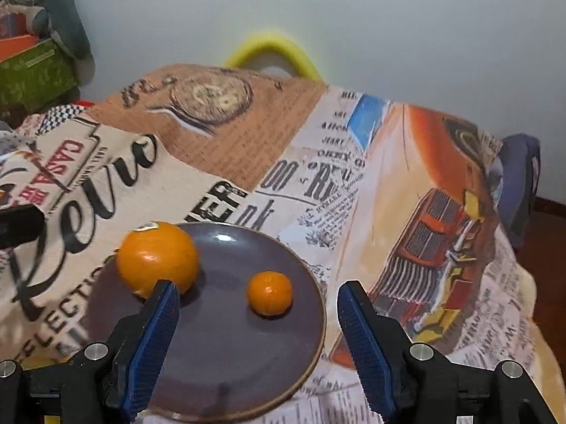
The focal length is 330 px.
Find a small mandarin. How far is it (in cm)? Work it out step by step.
Pixel: (269, 294)
Endpoints: (246, 294), (293, 294)
Apparent size = 293 - 246 = 47 px
True size ~ 3.7 cm
Depth = focal length * true size / apparent size = 330 * 3.7 / 47 = 26.0 cm
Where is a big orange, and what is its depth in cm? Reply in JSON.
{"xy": [158, 260], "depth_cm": 24.0}
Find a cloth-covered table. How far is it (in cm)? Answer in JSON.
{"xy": [397, 175], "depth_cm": 37.4}
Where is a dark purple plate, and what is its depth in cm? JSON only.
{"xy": [234, 365], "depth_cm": 22.6}
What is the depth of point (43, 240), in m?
0.291
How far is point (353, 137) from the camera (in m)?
0.431
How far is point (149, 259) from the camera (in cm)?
24.0
